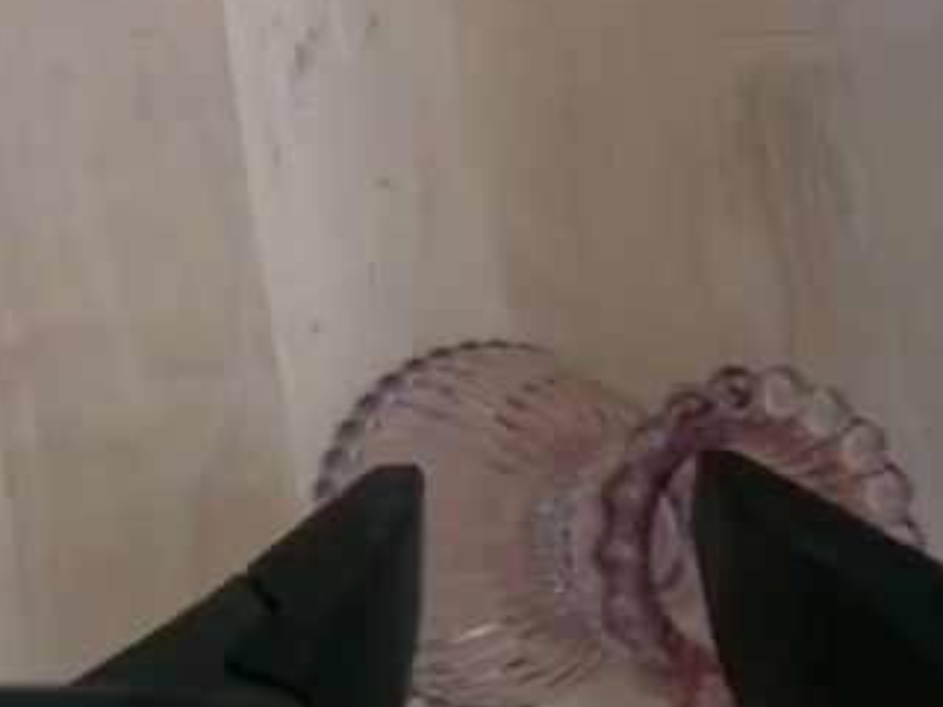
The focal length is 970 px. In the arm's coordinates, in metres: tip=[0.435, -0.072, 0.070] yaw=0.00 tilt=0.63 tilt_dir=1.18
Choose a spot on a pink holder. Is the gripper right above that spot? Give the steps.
Pink holder: pixel (546, 514)
Spot straight below the gripper: (439, 507)
Offset right in the picture ~ 0.018 m
Offset up in the picture ~ -0.002 m
Picture right, in the arm's axes = (cos(yaw), sin(yaw)) = (cos(0.00), sin(0.00)) = (1.000, 0.000)
Picture up, in the arm's axes = (-sin(yaw), cos(yaw)) = (0.000, 1.000)
Move = offset right * picture right + offset up * picture up = 0.018 * (1.000, 0.000) + (-0.002) * (0.000, 1.000) = (0.018, -0.002) m
New position = tip + move = (0.435, -0.072) + (0.018, -0.002) = (0.453, -0.074) m
Length of the move = sqrt(0.018**2 + (-0.002)**2) = 0.018 m
Lined up (within 0.02 m)? 0.018 < 0.02, so yes
